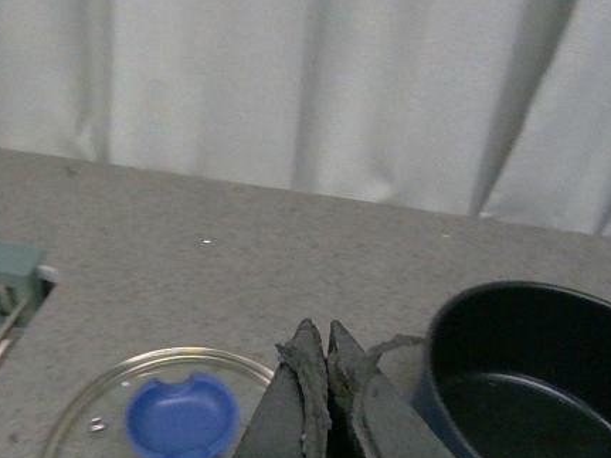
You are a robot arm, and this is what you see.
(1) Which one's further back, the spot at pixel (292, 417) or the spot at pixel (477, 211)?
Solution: Looks like the spot at pixel (477, 211).
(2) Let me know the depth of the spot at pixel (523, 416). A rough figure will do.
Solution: Somewhere near 40 cm.
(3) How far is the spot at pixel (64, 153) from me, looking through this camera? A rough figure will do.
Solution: Roughly 61 cm.
